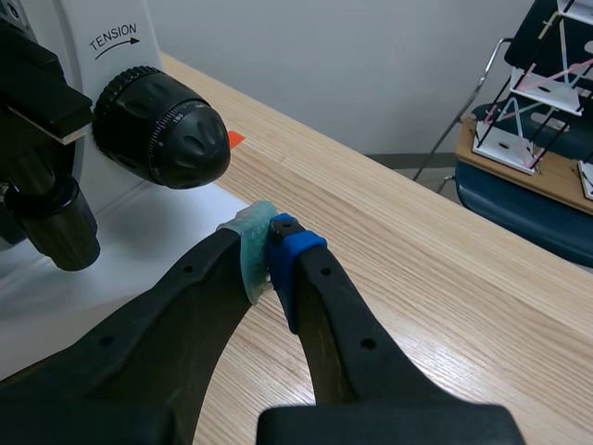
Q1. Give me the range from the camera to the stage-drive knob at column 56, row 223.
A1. About 14.6 centimeters

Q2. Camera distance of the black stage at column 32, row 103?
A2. About 10.2 centimeters

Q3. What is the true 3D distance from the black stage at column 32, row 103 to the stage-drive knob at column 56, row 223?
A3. About 6.1 centimeters

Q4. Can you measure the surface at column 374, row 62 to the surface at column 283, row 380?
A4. About 103.4 centimeters

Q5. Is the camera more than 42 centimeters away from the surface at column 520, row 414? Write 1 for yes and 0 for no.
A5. 0

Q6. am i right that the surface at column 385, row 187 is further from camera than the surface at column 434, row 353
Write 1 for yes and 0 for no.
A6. 1

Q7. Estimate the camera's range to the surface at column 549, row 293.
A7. About 31.5 centimeters

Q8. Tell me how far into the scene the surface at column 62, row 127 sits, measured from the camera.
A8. About 10.1 centimeters

